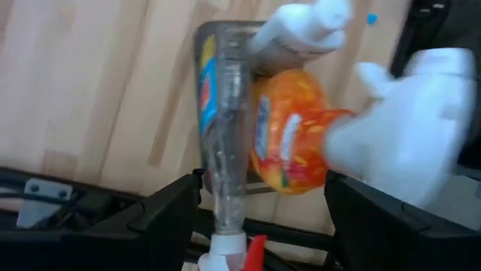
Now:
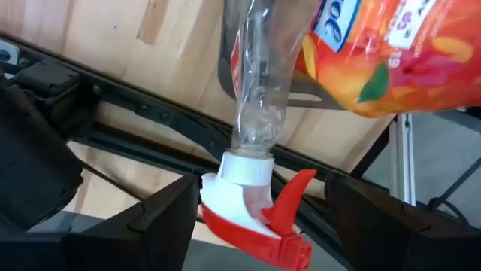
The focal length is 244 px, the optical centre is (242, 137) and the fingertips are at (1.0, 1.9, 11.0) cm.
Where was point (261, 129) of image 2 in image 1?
[231, 214]
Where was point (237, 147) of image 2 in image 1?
[219, 230]
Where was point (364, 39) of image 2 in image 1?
[272, 155]
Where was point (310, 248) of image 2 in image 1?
out of view
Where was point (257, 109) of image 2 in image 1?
[227, 202]
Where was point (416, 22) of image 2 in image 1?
[288, 148]
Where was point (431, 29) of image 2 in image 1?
[292, 152]
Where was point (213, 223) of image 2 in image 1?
out of view
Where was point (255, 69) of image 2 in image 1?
[220, 179]
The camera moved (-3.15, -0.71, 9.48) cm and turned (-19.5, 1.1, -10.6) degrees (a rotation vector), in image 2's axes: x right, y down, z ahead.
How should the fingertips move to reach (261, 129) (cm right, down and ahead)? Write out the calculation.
Same point in image 1: (231, 214)
Lens distortion: small
Without the rotation = (231, 214) rotated by (19.5, -1.1, 10.6) degrees = (221, 125)
Shift in x = 221 − 261 = -40 px
Pixels from centre = 221 − 242 = -21 px
Depth = (focal length × move right − pixels from centre × move ahead) ÷ shift = (244 × (-3.15) − (-21) × 9.48) ÷ (-40) = (-768.6 − (-199.08)) ÷ (-40) = -569.52 ÷ (-40) = 14.2 cm
Right of the camera = (x − centre x) × depth ÷ focal length = (261 − 242) × 14.2 ÷ 244 = 1.1 cm
Down from the camera = (y − centre y) × depth ÷ focal length = (129 − 137) × 14.2 ÷ 244 = -0.5 cm
Offset = (right, down, depth) − fingertips = (1.1, -0.5, 14.2) − (1.0, 1.9, 11.0) = (0.1, -2.4, 3.2) cm
If I closed now, would that point be between the fingertips? no
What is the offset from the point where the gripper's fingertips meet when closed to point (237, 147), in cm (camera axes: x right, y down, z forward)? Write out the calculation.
Same point in image 1: (219, 230)
Lens distortion: small
Without the rotation = (219, 230) rotated by (19.5, -1.1, 10.6) degrees = (208, 138)
Shift in x = 208 − 237 = -29 px
Pixels from centre = 208 − 242 = -34 px
Depth = (focal length × move right − pixels from centre × move ahead) ÷ shift = (244 × (-3.15) − (-34) × 9.48) ÷ (-29) = (-768.6 − (-322.32)) ÷ (-29) = -446.28 ÷ (-29) = 15.4 cm
Right of the camera = (x − centre x) × depth ÷ focal length = (237 − 242) × 15.4 ÷ 244 = -0.3 cm
Down from the camera = (y − centre y) × depth ÷ focal length = (147 − 137) × 15.4 ÷ 244 = 0.6 cm
Offset = (right, down, depth) − fingertips = (-0.3, 0.6, 15.4) − (1.0, 1.9, 11.0) = (-1.3, -1.3, 4.4) cm
If I closed now, would that point be between the fingertips? no
